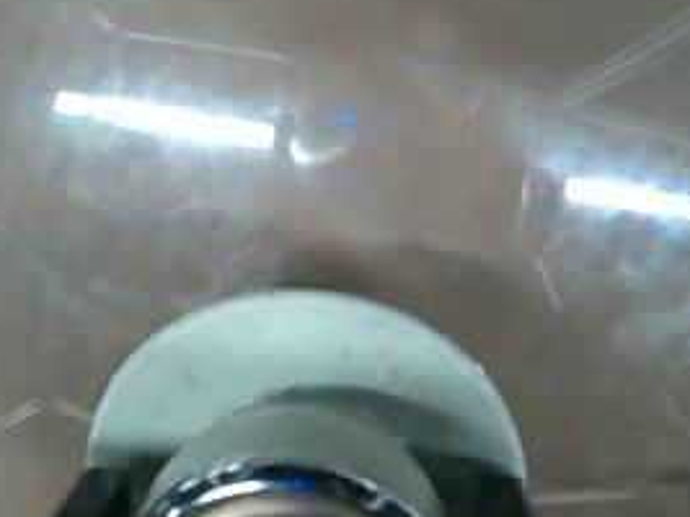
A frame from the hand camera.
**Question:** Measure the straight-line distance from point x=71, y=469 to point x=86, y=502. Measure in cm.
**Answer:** approximately 6.0 centimetres

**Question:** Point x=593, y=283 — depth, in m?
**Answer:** approximately 0.184 metres

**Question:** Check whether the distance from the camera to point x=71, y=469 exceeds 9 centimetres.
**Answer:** yes

